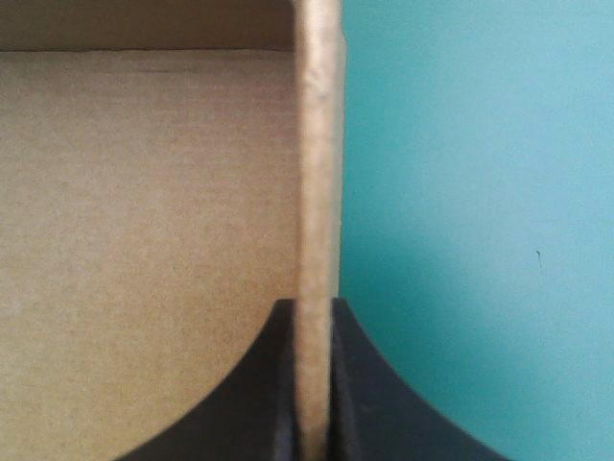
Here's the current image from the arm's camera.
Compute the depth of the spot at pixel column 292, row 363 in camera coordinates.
8.7 cm.
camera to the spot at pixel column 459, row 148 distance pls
31.6 cm.
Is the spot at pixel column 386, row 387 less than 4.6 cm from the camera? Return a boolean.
False
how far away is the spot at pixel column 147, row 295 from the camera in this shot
17.7 cm.
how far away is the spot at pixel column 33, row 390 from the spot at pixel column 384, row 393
16.6 cm.
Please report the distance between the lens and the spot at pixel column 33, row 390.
18.6 cm.
